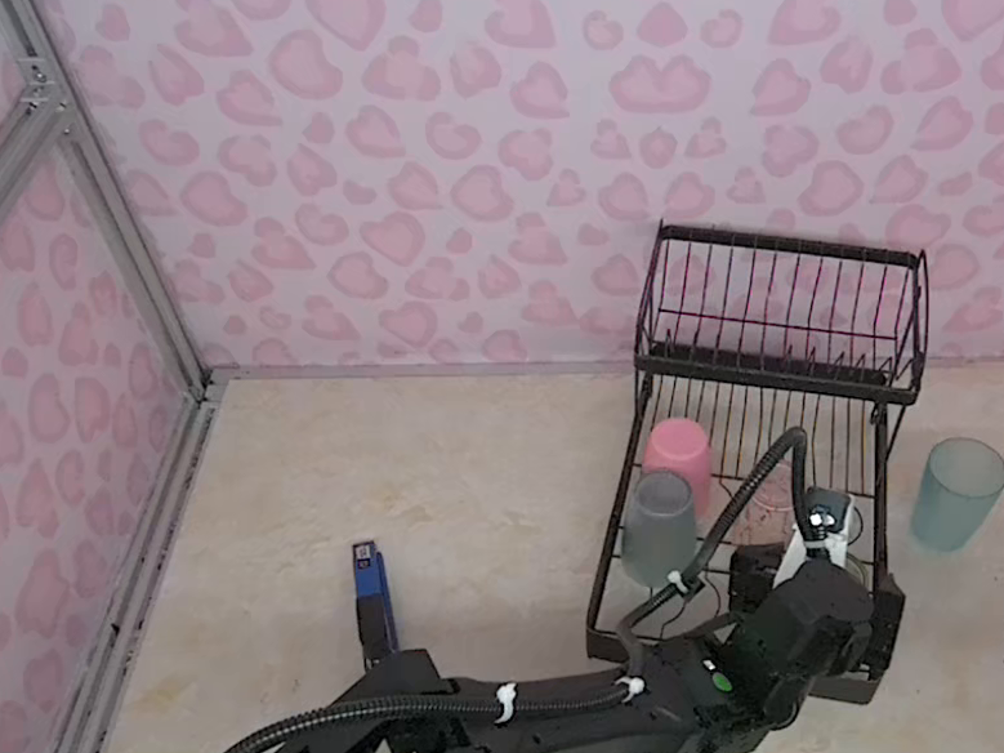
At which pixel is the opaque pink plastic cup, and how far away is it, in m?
(681, 445), 0.989 m
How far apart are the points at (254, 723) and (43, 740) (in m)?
0.227
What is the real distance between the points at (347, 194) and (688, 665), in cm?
69.4
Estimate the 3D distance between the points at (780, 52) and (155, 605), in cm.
86.6
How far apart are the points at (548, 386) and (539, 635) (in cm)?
34.9
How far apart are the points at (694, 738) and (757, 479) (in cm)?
16.8
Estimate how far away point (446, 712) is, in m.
0.508
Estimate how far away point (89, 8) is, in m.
0.909
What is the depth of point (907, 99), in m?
0.991
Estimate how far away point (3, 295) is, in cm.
90.3
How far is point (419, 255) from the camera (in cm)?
113.2
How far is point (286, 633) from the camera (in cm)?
99.6
